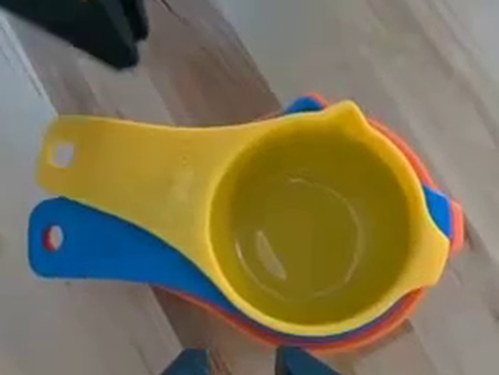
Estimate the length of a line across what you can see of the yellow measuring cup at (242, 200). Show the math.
True span: about 6.2 cm
Opposite edges: (239, 125), (249, 315)
Span in pixels = sqrt((249 - 239)^2 + (315 - 125)^2) = 190 px
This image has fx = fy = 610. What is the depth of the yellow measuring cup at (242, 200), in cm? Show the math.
Depth = focal length * true span / span in pixels = 610 * 6.2 / 190 = 19.9 cm
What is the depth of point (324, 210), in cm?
21.5
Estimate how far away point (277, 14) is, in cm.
27.5
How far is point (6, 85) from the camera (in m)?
0.280
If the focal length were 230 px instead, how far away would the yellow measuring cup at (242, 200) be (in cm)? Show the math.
Depth = focal length * true span / span in pixels = 230 * 6.2 / 190 = 7.5 cm
